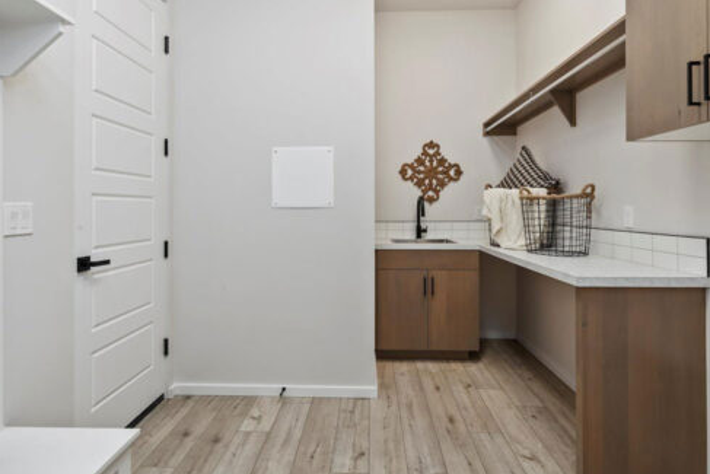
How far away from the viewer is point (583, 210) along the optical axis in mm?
2566

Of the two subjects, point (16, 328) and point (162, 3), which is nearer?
point (16, 328)

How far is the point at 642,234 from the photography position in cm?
203

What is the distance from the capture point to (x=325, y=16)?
8.55ft

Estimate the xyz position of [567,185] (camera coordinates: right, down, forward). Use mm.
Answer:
(1414, -342, 2874)

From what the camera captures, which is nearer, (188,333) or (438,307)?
(188,333)

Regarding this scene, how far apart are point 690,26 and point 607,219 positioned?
126 cm

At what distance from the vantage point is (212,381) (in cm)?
274

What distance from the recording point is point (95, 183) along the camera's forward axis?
1.96 metres

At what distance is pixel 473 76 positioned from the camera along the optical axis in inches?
150

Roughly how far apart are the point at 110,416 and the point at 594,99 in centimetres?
305

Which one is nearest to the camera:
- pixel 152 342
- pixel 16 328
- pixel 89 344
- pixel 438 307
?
pixel 16 328

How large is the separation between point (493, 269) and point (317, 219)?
1.93 m

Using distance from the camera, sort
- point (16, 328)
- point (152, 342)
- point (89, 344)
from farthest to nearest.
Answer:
1. point (152, 342)
2. point (89, 344)
3. point (16, 328)

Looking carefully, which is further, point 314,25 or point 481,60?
point 481,60

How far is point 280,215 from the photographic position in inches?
106

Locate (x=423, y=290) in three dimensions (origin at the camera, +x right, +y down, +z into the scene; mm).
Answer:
(511, 398, 3252)

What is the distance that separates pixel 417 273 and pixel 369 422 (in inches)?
47.0

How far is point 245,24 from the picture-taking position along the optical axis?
2.63 m

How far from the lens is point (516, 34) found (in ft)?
12.2

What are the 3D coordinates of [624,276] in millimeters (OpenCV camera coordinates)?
(1020, 147, 1650)

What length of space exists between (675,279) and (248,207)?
2.16m

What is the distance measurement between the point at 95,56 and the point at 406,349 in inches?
104
